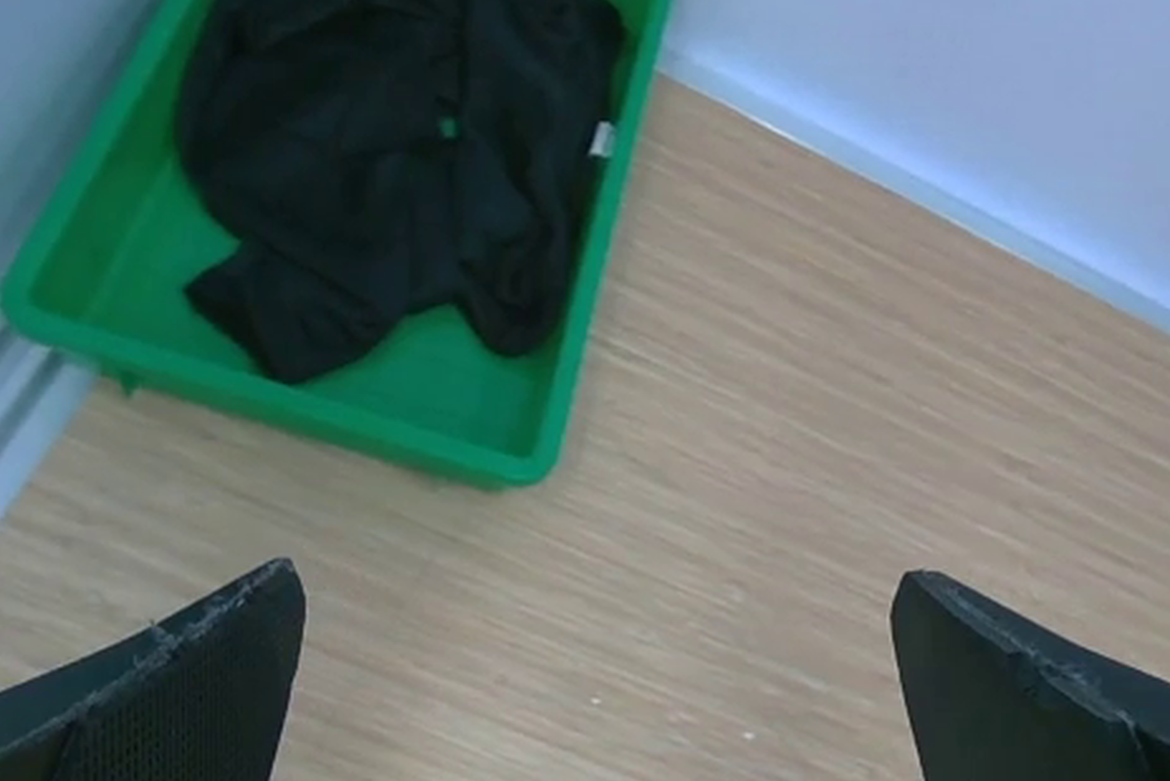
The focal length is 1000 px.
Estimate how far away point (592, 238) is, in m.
0.507
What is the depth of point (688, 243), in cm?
60.5
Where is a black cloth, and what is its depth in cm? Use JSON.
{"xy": [392, 104], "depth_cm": 54.2}
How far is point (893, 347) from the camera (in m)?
0.622
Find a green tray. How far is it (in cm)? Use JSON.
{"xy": [125, 236], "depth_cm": 48.7}
